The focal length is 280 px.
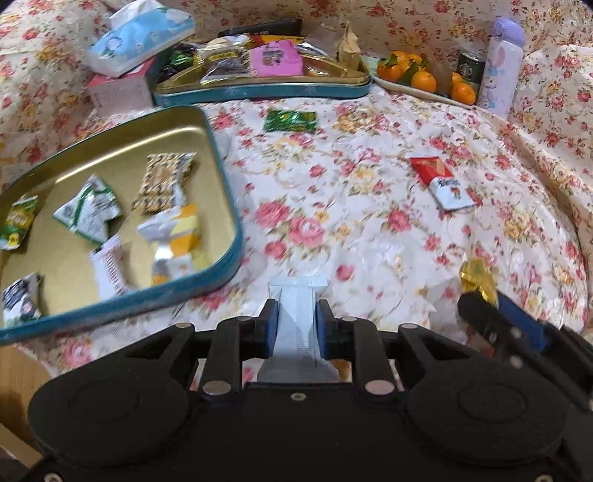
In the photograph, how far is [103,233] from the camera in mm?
198

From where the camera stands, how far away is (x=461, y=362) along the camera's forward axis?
0.060 m

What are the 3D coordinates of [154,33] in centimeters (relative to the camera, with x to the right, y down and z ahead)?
(-20.3, -29.0, 26.2)

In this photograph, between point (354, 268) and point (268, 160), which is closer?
point (354, 268)

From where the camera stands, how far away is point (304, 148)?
276 millimetres

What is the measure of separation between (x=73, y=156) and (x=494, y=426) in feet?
1.288

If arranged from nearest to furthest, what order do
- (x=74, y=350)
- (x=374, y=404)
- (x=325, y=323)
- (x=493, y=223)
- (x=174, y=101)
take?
(x=374, y=404)
(x=325, y=323)
(x=74, y=350)
(x=493, y=223)
(x=174, y=101)

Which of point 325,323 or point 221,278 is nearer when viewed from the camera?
point 325,323

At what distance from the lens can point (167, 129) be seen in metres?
0.272

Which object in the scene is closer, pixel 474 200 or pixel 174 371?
pixel 174 371

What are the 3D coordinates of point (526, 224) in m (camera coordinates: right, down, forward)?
(0.263, -0.019, 0.241)

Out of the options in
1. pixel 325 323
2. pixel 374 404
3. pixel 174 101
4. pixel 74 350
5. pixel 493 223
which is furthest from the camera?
pixel 174 101

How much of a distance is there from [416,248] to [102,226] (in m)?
0.271

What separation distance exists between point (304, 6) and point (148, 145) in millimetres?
342

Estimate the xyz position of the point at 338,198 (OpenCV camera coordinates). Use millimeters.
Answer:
(35, -38, 242)

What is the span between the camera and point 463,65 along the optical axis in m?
0.352

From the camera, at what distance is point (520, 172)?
0.284 metres

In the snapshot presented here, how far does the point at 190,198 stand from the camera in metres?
0.234

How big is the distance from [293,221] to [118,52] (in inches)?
12.72

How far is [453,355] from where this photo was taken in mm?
70

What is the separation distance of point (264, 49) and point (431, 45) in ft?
1.036

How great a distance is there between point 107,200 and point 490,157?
1.469 feet

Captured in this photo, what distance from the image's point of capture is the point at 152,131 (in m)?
0.266
